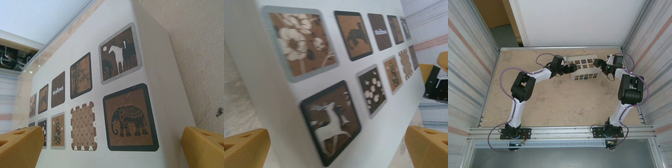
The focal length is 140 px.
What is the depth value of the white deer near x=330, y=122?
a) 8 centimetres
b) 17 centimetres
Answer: a)
